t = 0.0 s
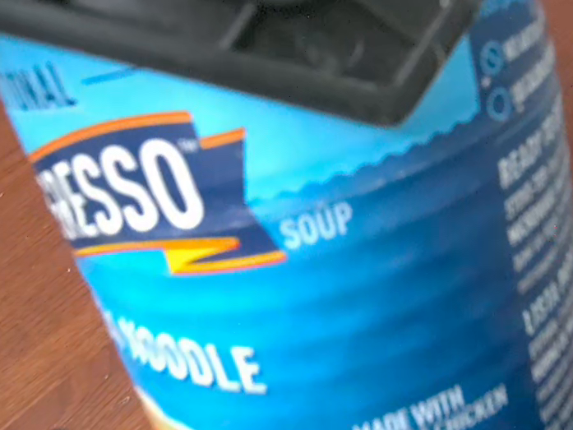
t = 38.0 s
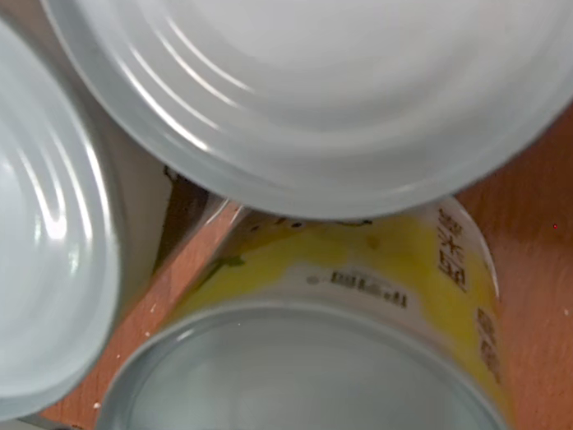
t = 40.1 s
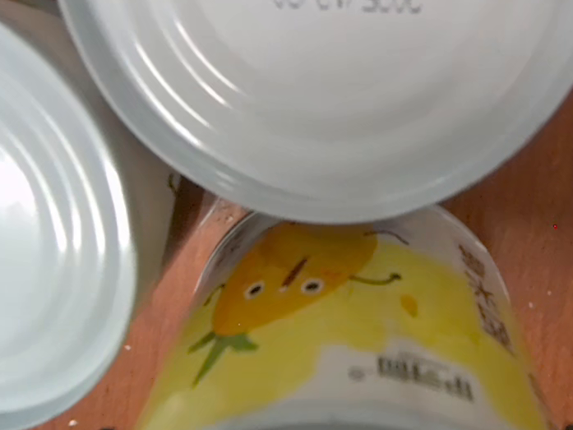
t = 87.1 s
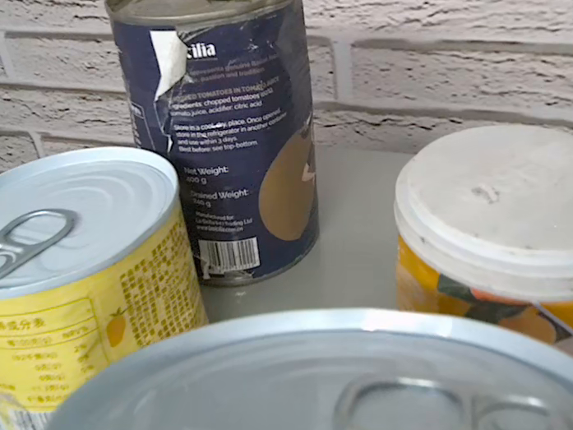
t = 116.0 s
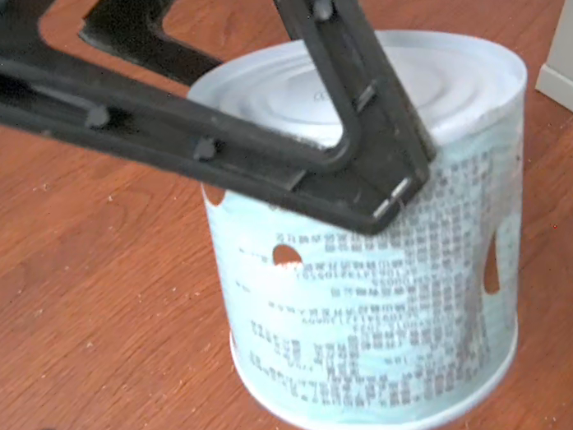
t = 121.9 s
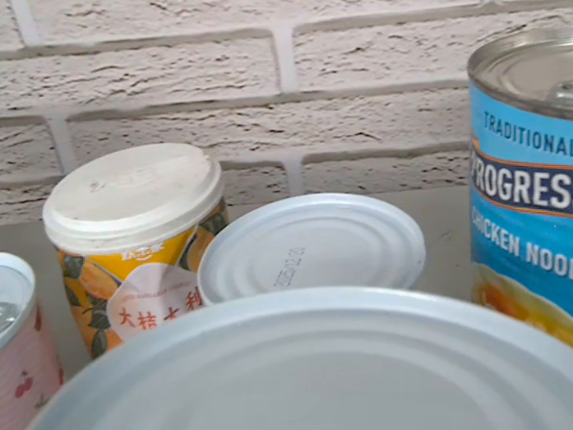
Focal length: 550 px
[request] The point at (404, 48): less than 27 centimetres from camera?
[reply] no
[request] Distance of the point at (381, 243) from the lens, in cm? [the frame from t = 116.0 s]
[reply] ~9.7 centimetres
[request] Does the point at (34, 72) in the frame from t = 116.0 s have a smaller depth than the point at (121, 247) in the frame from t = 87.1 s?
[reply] yes
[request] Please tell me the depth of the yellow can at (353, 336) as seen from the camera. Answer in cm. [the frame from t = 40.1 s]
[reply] ~7.6 centimetres
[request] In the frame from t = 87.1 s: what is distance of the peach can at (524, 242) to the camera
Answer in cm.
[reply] ~12.5 centimetres
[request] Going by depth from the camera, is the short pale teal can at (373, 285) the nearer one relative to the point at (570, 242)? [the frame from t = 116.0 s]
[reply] yes
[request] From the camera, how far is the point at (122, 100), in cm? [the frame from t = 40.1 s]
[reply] ~8.2 centimetres
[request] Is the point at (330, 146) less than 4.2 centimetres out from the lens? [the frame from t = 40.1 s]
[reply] no
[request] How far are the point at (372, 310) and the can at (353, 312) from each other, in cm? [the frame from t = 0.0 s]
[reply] ~0.2 centimetres
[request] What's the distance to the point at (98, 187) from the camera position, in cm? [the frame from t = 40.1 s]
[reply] ~8.7 centimetres
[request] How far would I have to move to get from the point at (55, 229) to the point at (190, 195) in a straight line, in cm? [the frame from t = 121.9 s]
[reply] ~4.7 centimetres
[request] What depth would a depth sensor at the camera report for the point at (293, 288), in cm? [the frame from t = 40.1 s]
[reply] ~8.7 centimetres
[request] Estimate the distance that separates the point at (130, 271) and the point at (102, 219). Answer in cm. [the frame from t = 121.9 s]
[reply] ~2.0 centimetres
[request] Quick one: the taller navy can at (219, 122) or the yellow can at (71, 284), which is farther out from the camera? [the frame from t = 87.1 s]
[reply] the taller navy can
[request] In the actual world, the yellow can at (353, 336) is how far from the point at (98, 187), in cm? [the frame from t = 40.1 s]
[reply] ~4.3 centimetres
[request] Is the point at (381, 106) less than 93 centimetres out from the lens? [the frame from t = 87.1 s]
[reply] yes
